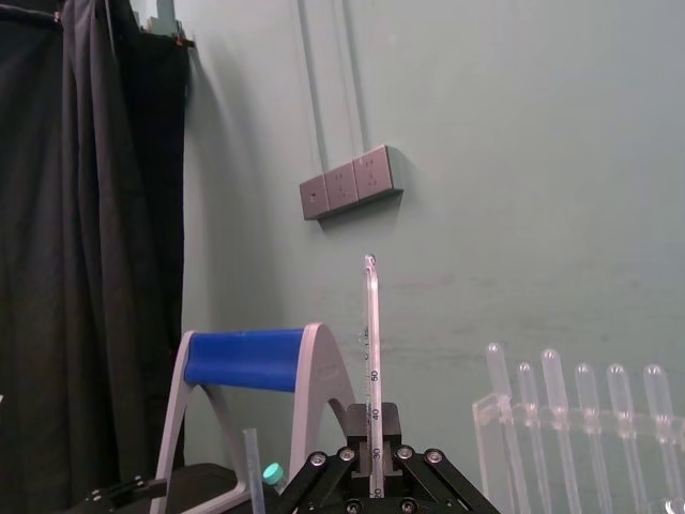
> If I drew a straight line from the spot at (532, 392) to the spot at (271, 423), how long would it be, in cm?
About 93 centimetres apart.
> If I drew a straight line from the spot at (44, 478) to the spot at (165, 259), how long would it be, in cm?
About 61 centimetres apart.
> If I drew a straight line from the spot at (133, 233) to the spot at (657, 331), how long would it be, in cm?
About 102 centimetres apart.
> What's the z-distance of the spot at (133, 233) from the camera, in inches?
It's 39 inches away.
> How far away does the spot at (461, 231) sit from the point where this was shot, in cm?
I'd say 74 centimetres.
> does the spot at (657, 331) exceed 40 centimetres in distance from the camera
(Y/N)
Y
